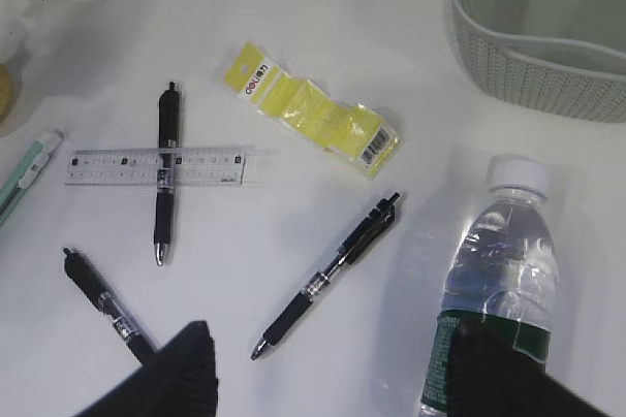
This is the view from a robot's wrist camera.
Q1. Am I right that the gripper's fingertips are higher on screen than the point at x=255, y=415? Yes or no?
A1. Yes

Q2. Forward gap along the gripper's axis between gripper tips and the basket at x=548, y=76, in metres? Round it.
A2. Around 0.19 metres

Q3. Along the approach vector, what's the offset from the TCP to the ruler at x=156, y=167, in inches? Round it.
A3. Around 11 inches

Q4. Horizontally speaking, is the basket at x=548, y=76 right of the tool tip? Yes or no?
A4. Yes

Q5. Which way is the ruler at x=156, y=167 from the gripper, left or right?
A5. Left

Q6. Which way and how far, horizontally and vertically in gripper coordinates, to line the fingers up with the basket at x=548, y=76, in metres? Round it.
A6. 0.13 metres to the right, then 0.03 metres up

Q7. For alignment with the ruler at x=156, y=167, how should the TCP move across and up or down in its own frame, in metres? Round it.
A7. 0.12 metres to the left, then 0.05 metres down

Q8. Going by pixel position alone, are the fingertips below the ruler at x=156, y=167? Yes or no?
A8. Yes

